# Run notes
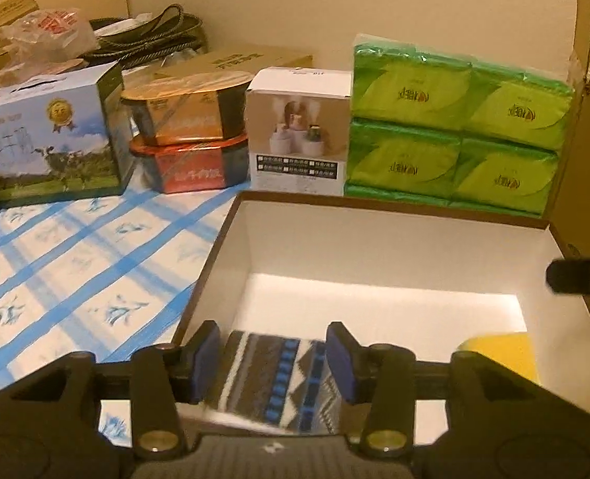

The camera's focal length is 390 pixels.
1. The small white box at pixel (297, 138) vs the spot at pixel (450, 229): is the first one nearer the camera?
No.
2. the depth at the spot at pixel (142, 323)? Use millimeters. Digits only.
398
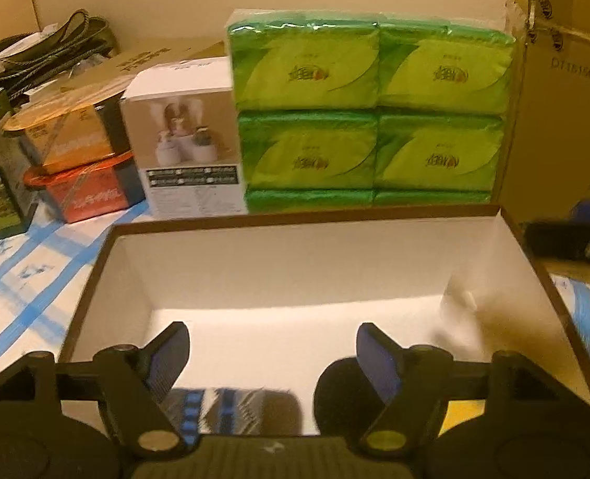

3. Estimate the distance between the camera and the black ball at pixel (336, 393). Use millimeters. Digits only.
300
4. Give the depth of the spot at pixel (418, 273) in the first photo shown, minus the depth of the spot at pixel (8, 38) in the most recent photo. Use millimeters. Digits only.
-551
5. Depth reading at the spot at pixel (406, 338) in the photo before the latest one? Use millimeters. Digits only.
390
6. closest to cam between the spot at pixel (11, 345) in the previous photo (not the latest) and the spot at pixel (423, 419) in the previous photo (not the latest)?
spot at pixel (423, 419) in the previous photo (not the latest)
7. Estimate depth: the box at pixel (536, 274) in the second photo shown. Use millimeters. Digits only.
255
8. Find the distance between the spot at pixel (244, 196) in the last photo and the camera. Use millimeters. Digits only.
401
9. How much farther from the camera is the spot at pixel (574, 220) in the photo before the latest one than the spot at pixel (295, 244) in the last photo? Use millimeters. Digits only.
69
